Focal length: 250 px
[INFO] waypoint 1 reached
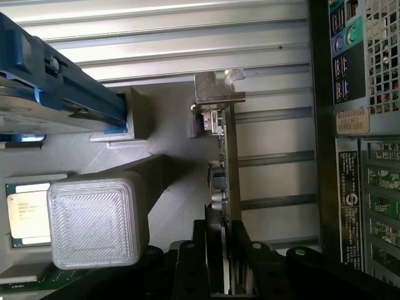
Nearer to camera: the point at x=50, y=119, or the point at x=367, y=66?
The point at x=50, y=119.
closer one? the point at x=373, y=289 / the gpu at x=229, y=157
The point at x=373, y=289.
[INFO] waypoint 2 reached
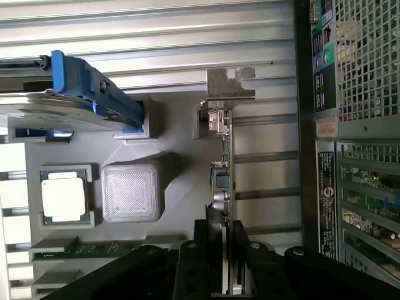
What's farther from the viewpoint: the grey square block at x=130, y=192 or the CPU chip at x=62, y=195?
The CPU chip.
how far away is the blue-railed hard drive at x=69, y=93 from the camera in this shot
100 millimetres.
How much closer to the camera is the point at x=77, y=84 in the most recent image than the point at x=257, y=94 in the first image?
118 millimetres.
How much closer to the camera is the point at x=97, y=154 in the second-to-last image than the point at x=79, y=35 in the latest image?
44 millimetres.
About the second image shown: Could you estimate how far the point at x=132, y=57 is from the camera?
259 millimetres.
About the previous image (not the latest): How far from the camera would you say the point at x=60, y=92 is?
92 millimetres.
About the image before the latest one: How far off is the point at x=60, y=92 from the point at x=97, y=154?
129 millimetres.
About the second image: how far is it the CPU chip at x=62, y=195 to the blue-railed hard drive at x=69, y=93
175 millimetres.
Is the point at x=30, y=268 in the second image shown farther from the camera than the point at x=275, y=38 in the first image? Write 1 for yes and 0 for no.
1
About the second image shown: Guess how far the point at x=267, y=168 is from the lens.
263 millimetres.
